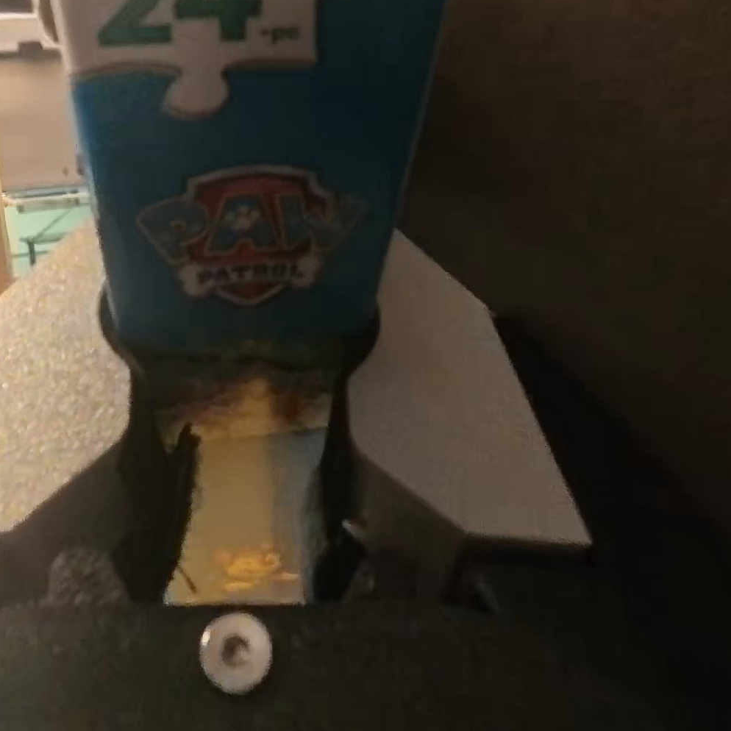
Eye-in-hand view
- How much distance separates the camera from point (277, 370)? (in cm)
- ~9.2cm
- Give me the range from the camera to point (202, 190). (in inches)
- ~2.5in
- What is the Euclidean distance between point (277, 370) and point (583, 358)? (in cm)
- ~4.3cm
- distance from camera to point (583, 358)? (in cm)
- ~9.0cm
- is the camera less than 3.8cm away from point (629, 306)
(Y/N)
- N
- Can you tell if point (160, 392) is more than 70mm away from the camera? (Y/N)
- Y
